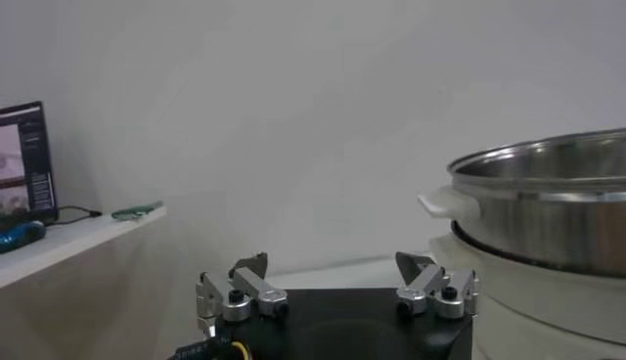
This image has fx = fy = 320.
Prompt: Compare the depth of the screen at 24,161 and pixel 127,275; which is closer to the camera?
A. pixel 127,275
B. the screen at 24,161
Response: B. the screen at 24,161

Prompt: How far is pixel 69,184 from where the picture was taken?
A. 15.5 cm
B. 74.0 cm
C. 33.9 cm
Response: B. 74.0 cm

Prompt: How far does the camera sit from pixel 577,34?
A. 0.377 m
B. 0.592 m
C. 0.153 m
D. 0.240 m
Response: B. 0.592 m

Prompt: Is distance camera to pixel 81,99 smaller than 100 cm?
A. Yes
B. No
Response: A. Yes

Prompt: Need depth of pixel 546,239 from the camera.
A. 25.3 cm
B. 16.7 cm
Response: A. 25.3 cm

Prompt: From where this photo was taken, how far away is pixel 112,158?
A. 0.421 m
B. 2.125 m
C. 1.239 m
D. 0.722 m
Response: D. 0.722 m

